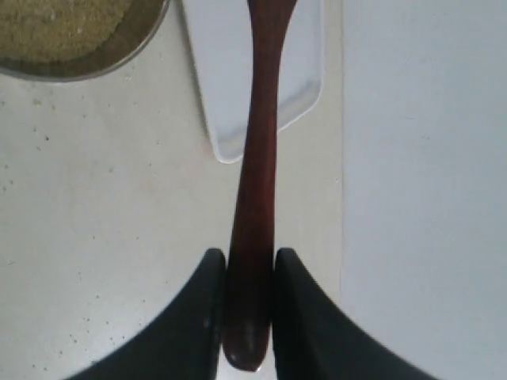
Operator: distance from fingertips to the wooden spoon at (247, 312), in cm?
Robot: Around 1.8cm, I'd say.
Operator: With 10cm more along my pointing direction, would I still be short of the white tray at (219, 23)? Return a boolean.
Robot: True
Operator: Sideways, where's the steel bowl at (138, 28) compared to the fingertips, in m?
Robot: That's 0.064m left.
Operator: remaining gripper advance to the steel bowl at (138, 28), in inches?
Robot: Approximately 5.6in.
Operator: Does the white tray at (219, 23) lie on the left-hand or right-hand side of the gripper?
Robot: The white tray at (219, 23)? left.
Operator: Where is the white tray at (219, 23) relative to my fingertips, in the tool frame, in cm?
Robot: Go 2.6cm left, 7.5cm up and 27.0cm forward.
